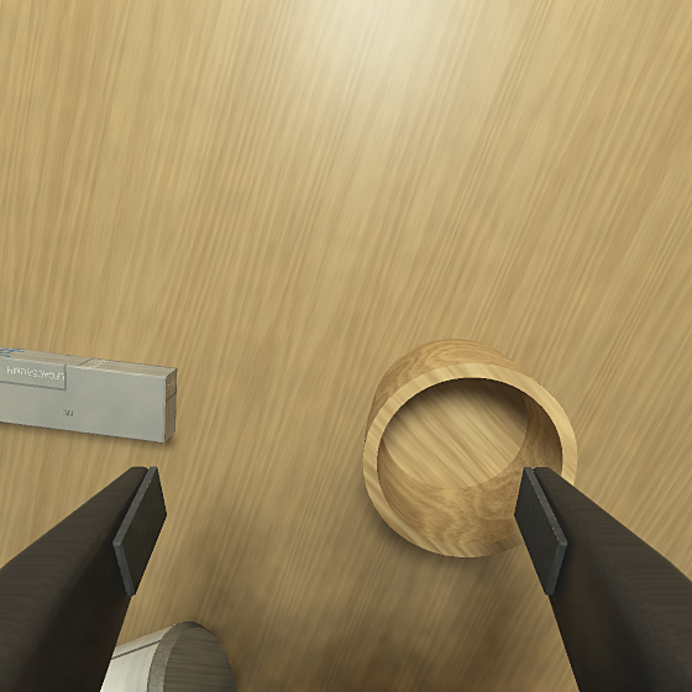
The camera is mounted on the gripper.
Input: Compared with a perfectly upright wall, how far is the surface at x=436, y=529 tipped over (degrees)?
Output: 1°.
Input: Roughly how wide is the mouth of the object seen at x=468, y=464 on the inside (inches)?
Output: 2.6 in.
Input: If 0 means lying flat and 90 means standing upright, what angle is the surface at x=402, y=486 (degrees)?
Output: 87°.
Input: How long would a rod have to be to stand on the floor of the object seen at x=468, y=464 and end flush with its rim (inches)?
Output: 1.5 in.
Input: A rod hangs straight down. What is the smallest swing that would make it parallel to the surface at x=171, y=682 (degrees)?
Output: 0°.
